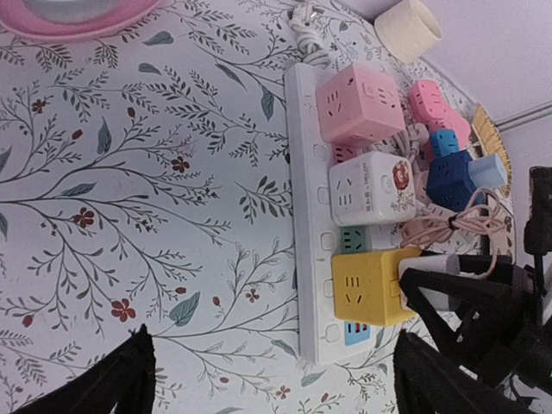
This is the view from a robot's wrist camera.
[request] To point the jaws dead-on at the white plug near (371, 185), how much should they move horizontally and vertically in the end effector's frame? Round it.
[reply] 7 cm to the right, 1 cm up
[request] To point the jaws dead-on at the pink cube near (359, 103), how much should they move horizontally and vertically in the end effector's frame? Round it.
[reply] 7 cm to the right, 6 cm up
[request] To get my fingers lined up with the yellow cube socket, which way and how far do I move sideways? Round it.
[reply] 7 cm to the right
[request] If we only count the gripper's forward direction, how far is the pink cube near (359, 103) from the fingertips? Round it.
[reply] 18 cm
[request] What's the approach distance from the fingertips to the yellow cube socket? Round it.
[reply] 10 cm
